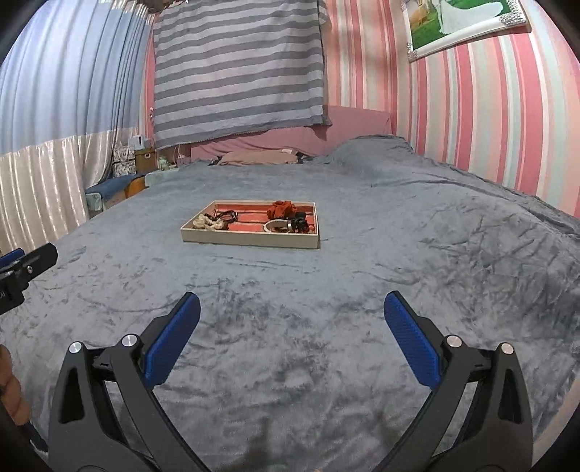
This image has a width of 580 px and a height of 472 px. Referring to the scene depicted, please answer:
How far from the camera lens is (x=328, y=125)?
191.3 centimetres

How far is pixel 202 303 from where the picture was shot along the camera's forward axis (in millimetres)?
316

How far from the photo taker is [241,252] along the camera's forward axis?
0.470 metres

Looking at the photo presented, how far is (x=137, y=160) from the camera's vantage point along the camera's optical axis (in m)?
1.854

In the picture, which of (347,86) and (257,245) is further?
(347,86)

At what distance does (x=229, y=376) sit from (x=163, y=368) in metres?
0.184

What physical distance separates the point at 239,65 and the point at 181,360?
7.375 ft

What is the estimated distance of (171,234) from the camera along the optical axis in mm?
545

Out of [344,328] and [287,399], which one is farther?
[344,328]

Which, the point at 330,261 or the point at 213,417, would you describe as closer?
the point at 213,417

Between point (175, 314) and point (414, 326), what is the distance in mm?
103

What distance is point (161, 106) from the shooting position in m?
1.752

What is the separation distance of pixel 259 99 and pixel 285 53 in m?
0.530

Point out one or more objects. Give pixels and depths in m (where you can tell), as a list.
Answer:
- white bangle (276,226)
- black hair clip (299,222): 0.557 m
- shallow cream tray (250,238): 0.493 m
- red scrunchie (281,209): 0.623 m
- beige scrunchie (208,222): 0.551 m

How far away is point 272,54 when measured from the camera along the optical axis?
1.600 meters

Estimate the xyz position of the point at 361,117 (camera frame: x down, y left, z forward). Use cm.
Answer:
(-110.6, -70.3, 190.9)

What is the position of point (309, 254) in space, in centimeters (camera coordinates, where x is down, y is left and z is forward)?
(4.9, -4.1, 46.9)

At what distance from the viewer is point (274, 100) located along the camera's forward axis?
5.914 ft
